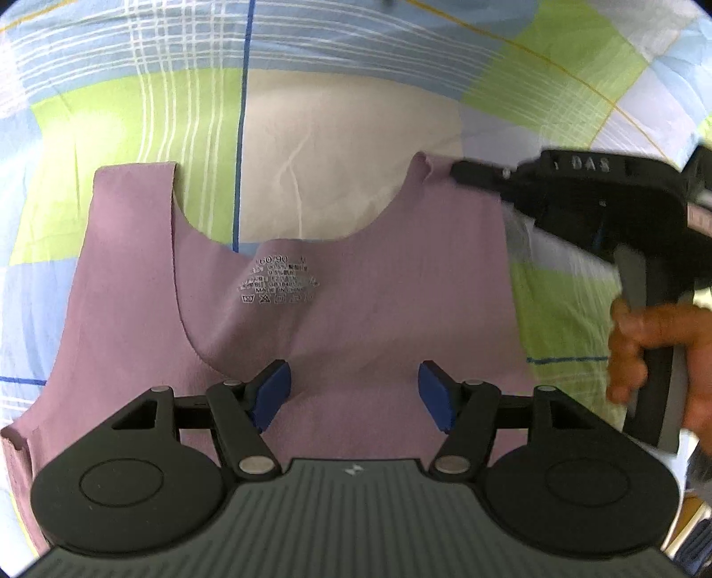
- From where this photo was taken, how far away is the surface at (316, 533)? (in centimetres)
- Depth: 4.4 centimetres.
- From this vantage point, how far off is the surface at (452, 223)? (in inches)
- Roughly 8.0 inches from the viewpoint.
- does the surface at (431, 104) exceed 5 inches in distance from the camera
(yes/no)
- Yes.
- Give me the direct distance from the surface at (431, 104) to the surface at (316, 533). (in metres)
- About 0.273 metres apart.
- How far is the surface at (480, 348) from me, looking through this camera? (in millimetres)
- 184 millimetres.
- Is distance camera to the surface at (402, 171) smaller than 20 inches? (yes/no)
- Yes.
